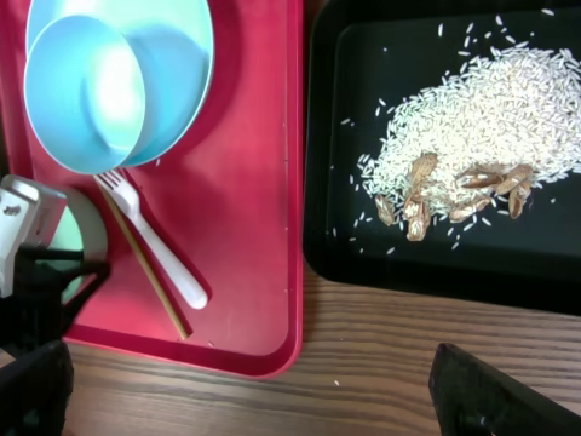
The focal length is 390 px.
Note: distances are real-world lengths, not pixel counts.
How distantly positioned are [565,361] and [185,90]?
1.116 ft

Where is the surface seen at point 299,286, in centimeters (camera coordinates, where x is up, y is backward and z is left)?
(-5.4, -31.3, -0.6)

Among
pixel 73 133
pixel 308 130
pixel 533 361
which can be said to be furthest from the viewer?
pixel 73 133

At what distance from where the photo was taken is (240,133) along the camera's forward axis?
31.4cm

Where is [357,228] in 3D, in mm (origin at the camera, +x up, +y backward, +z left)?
(-8, -306, -50)

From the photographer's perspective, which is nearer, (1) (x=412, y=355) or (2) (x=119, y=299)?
(1) (x=412, y=355)

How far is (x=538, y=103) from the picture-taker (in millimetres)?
259

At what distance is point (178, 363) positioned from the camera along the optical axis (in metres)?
0.36

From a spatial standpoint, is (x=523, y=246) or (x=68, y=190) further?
(x=68, y=190)

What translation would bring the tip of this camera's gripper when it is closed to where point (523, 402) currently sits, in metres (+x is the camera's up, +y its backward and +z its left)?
(0.004, 0.025, -0.049)

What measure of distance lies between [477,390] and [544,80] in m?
0.24

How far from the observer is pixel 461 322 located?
1.001 ft

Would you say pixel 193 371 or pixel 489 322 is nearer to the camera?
pixel 489 322

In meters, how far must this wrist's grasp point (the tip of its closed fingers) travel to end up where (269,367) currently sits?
0.27

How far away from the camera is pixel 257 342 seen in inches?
13.86

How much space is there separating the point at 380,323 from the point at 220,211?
0.16 metres

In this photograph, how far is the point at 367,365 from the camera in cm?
33.1

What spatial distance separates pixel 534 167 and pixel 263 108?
0.618ft

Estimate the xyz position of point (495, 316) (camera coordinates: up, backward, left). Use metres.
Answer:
(-0.071, -0.299, -0.147)

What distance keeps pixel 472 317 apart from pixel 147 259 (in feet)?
0.91

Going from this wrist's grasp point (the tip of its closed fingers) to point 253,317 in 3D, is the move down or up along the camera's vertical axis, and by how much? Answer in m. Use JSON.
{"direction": "down", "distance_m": 0.054}

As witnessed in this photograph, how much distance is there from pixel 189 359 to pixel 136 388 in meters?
0.09

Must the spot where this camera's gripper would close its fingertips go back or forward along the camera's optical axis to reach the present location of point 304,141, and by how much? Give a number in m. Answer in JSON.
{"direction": "forward", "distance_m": 0.196}

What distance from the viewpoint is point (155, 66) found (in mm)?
297

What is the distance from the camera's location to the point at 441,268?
29.7 centimetres

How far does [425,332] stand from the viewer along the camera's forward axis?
1.028 feet

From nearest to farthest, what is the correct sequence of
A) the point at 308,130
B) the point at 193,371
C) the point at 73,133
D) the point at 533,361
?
the point at 308,130 < the point at 533,361 < the point at 73,133 < the point at 193,371
